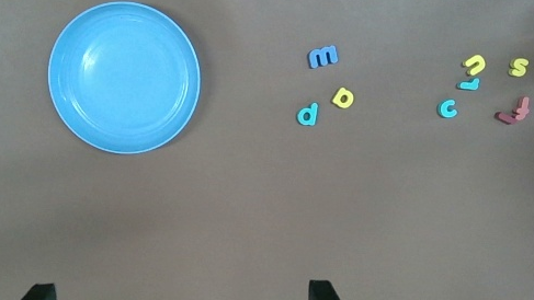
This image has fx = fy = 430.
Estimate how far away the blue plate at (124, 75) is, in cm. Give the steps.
Physical span ≈ 19.8 cm
Edges: (89, 9), (158, 146)
Apparent span = √((158 - 89)² + (146 - 9)²) = 153 px
Depth = focal length · physical span / apparent span = 430 · 19.8 / 153 = 55.6 cm
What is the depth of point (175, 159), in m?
0.60
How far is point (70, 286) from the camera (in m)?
0.63
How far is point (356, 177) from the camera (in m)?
0.61
